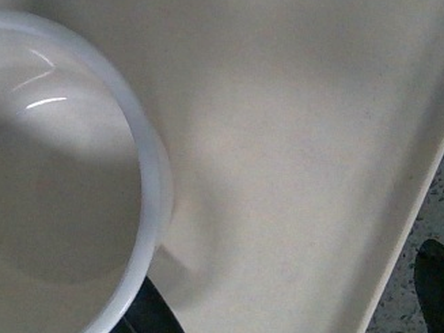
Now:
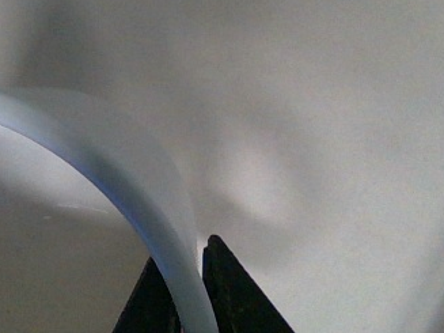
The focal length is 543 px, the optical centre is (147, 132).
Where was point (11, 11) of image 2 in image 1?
out of view
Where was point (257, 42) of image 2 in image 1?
out of view
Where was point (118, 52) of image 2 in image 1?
[94, 6]
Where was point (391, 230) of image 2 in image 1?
[332, 154]
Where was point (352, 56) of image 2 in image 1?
[294, 6]
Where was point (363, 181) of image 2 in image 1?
[306, 112]
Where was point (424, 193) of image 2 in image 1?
[359, 122]
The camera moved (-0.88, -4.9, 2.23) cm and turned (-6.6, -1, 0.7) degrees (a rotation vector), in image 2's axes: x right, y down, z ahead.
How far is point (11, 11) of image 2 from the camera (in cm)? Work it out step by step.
Same point in image 1: out of view, so can't triangulate
Depth by eye ~ 20.3 cm
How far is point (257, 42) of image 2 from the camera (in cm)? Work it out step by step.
Same point in image 1: out of view, so can't triangulate
Depth by eye ~ 18.9 cm
